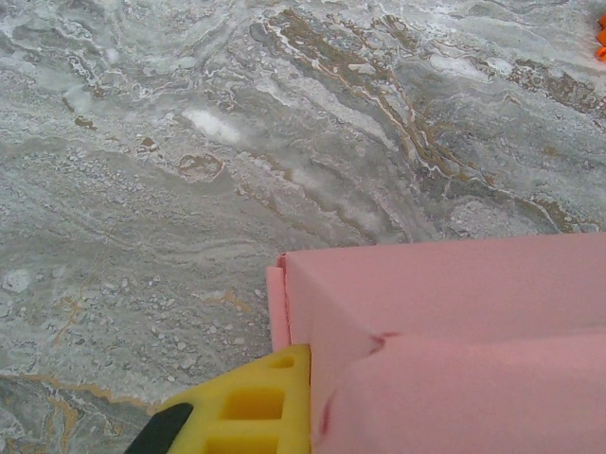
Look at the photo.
For the log: distance between the spot at x=71, y=337 and the spot at x=326, y=44 (inches)?

8.1

Estimate the distance that separates the spot at x=263, y=87 and the spot at x=111, y=138. Use inches.

3.4

If I'm looking through this camera, how far away is the spot at x=326, y=44 (inches)?

8.9

I want to know how far the spot at x=218, y=384 is from the spot at x=380, y=122. Use inches.

7.0

From where this photo was taken, how far away is the spot at x=433, y=168 (inches)?

8.1

What depth would a depth sensor at the camera report for the spot at x=218, y=384 (inches)?

2.8

What depth would a depth sensor at the camera report for the spot at x=111, y=138 (inches)?

7.4

